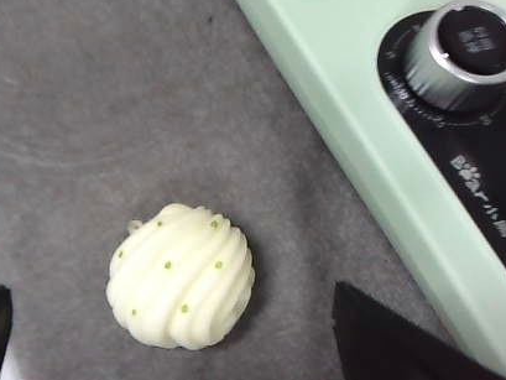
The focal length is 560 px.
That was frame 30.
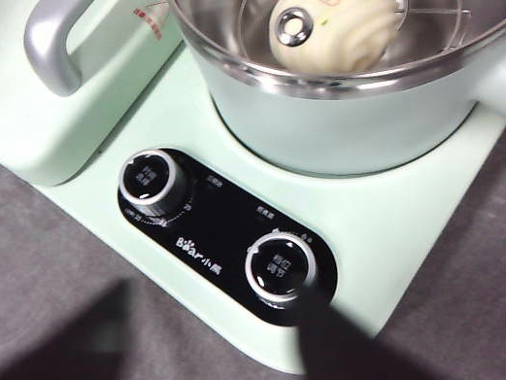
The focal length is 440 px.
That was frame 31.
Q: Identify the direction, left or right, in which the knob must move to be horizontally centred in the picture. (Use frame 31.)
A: Right
